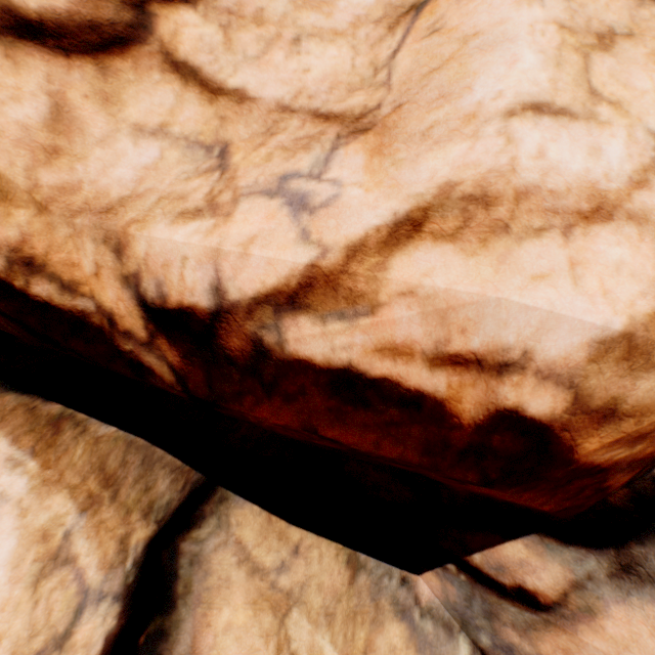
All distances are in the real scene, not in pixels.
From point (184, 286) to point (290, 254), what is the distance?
0.94 metres

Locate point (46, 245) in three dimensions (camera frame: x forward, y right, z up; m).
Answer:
(2.80, -2.40, 0.70)

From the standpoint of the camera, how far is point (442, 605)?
4.06m

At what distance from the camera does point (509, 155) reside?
2.25m

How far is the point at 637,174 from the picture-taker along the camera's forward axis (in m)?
2.34

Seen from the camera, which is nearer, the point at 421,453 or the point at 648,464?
the point at 421,453

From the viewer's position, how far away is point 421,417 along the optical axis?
240 centimetres

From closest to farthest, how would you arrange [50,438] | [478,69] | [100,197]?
[478,69] < [100,197] < [50,438]

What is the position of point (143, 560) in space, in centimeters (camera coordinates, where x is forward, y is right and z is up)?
(364, -204, -259)

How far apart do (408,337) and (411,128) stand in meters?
1.83

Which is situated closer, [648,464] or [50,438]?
[648,464]

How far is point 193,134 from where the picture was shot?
9.81 ft

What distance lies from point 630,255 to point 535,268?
0.72 metres

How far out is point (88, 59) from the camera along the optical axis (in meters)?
2.83

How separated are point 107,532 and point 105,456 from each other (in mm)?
798

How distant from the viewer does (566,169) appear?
7.45ft

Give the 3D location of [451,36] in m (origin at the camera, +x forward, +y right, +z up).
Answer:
(2.94, 1.12, 2.61)

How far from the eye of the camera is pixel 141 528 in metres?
3.83

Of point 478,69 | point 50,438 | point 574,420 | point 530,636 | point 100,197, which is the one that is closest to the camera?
point 574,420

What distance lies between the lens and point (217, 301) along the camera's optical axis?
2.54m

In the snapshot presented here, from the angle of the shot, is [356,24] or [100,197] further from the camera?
[356,24]

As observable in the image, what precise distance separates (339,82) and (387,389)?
9.86 ft

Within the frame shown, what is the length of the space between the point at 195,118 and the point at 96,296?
185cm
